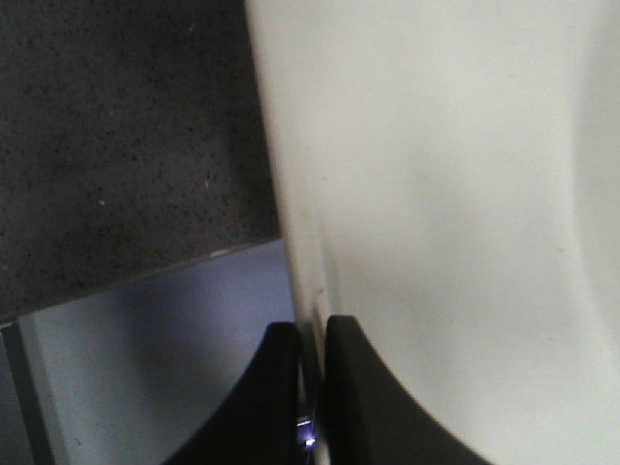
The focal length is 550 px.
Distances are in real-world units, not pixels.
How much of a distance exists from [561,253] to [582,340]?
2.7 centimetres

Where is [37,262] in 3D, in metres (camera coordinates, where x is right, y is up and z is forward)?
(-0.135, -0.015, 0.276)

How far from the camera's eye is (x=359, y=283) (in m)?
0.159

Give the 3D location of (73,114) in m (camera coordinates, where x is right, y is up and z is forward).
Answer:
(-0.122, 0.061, 0.283)

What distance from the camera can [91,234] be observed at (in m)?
0.279

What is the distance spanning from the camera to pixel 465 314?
162mm

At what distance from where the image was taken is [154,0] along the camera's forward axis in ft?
0.946

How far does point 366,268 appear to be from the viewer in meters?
0.159

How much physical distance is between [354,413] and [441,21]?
0.115 meters

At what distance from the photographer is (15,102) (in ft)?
0.926

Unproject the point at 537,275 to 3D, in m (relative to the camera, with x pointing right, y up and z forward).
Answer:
(0.067, -0.013, 0.162)

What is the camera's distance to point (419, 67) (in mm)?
157

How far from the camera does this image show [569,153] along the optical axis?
0.164 metres

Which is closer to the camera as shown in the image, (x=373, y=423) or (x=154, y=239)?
(x=373, y=423)

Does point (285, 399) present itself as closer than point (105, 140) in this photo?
Yes

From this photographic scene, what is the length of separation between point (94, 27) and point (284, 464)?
0.277 metres

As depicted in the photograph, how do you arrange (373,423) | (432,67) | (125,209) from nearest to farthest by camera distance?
(373,423), (432,67), (125,209)

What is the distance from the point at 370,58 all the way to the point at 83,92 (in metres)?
0.187

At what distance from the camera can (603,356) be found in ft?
0.547

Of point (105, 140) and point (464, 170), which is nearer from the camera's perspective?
point (464, 170)

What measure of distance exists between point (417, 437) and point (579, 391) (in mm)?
114

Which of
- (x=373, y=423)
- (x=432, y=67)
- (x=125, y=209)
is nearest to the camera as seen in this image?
(x=373, y=423)

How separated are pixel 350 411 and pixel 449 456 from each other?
0.054ft
